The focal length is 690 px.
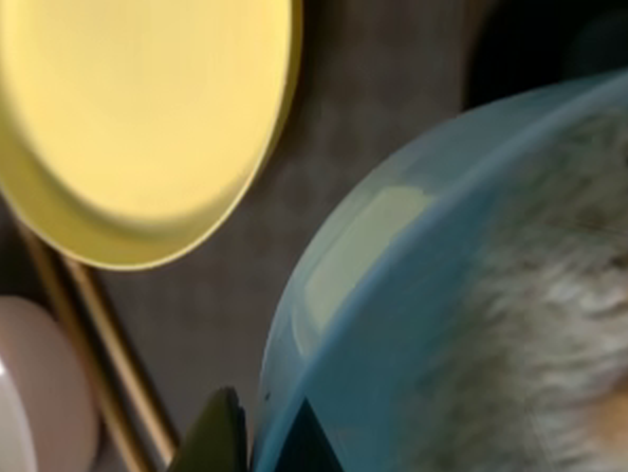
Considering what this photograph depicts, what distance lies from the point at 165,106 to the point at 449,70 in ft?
0.361

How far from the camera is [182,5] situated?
9.38 inches

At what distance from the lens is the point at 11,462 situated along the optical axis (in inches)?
11.25

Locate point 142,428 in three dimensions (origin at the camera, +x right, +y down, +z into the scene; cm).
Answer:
(-7.6, 8.5, 30.4)

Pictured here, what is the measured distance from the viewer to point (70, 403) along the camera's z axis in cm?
29.8

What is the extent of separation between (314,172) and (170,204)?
0.214ft

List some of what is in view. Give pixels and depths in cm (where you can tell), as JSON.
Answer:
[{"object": "pink-white bowl", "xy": [11, 369], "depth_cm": 27.6}, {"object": "light blue bowl", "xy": [377, 316]}, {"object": "yellow plate", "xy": [123, 26], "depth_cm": 25.6}]

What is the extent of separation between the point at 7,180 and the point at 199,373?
0.122 m

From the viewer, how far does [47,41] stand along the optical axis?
28.1 centimetres

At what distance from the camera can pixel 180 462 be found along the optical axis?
7.5 cm

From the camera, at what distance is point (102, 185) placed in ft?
0.921

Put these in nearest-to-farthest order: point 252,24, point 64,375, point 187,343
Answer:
point 252,24
point 187,343
point 64,375

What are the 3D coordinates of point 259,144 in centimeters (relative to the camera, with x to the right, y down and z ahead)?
(-1.9, -3.1, 23.0)

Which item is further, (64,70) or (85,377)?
(85,377)

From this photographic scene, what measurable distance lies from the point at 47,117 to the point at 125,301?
0.088 metres

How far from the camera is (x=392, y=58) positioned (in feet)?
0.673

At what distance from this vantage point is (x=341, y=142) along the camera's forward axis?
0.721 ft

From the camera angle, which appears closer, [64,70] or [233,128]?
[233,128]
